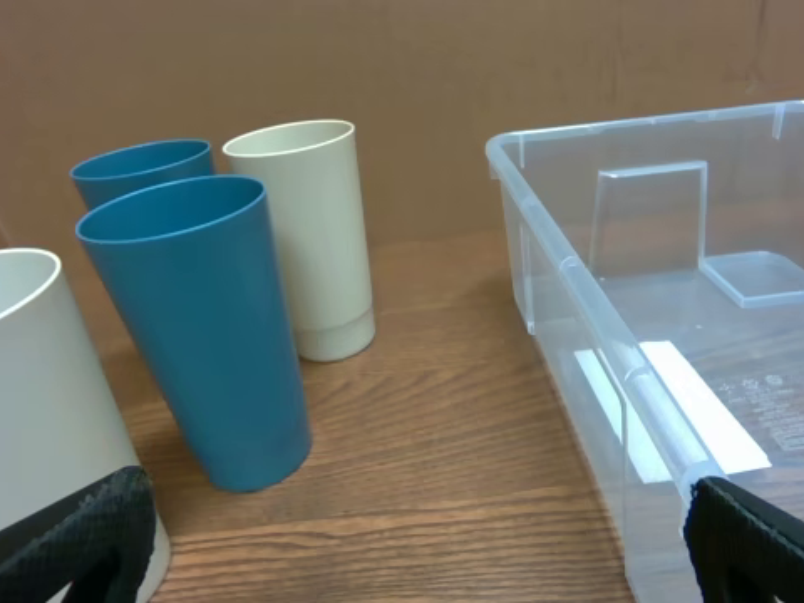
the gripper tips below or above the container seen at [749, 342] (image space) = below
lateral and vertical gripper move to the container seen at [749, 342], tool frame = 23.0 cm to the right and 12.2 cm down
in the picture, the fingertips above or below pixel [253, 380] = below
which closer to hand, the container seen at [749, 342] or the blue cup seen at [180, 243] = blue cup
